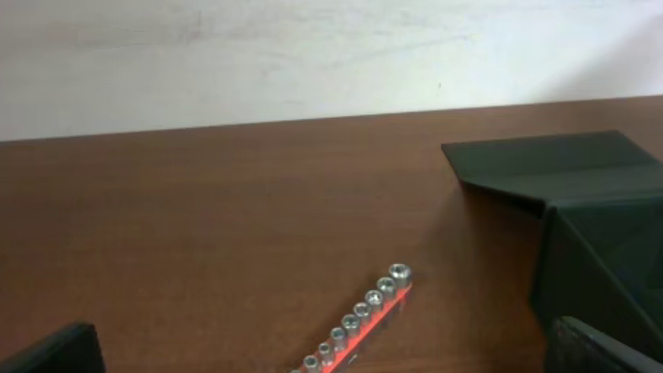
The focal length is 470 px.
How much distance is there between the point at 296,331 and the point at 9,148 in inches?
20.56

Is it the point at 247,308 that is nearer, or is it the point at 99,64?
the point at 247,308

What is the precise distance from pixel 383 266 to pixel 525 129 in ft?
0.965

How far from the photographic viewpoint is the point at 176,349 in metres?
0.316

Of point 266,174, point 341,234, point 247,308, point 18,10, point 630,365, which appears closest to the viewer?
point 630,365

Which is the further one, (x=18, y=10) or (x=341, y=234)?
(x=18, y=10)

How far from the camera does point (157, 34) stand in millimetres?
568

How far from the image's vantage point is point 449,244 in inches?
15.44

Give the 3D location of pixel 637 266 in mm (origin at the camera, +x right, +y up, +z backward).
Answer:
(203, -53, -312)

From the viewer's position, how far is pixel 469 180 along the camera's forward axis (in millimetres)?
467

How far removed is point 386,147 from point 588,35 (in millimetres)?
291

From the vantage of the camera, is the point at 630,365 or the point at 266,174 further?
the point at 266,174

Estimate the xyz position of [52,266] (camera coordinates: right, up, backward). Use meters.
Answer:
(-0.239, -0.068, -0.399)

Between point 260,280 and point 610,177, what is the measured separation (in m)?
0.284

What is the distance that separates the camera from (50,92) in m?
0.602

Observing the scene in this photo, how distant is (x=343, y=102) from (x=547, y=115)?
0.847ft

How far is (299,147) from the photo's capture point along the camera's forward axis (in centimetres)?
56.5

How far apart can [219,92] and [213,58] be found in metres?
0.044

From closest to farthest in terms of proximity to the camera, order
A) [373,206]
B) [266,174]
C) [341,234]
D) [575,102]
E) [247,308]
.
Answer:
[247,308] → [341,234] → [373,206] → [266,174] → [575,102]

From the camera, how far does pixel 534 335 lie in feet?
1.007

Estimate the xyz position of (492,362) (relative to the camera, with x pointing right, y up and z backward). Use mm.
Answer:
(99, -108, -291)

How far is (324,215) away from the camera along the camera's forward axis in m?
0.439

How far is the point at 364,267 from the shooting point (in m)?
0.374
